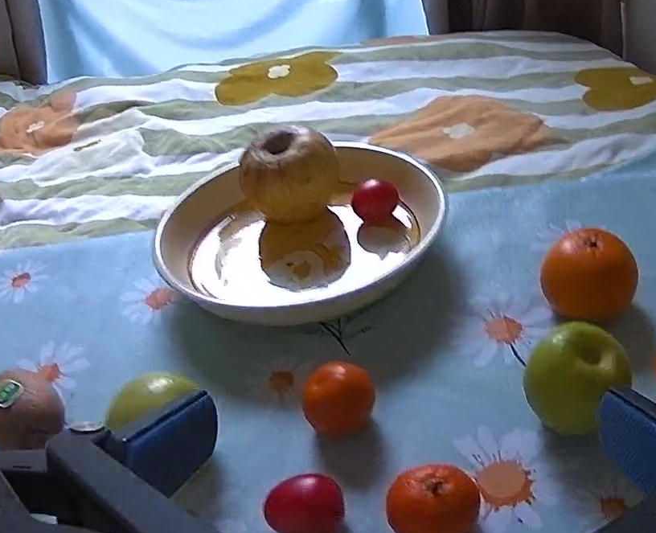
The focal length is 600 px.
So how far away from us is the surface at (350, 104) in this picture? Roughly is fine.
about 1069 millimetres
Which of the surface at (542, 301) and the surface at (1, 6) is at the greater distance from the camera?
the surface at (1, 6)
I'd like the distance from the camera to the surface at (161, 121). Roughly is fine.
about 1116 millimetres
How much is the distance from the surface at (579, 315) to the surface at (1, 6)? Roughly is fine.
about 1715 millimetres
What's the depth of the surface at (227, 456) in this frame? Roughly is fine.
about 287 millimetres
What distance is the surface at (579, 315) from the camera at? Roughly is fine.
about 310 millimetres
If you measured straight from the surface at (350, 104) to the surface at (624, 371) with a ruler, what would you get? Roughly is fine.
about 901 millimetres
